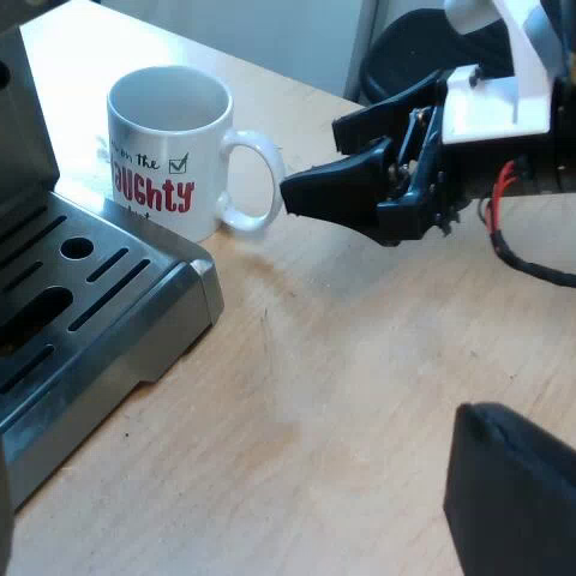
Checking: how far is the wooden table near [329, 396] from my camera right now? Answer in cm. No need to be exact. 42 centimetres
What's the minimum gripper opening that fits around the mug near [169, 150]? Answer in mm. 107 millimetres
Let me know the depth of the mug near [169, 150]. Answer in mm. 441 millimetres
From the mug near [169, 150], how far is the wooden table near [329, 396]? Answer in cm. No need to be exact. 18 centimetres
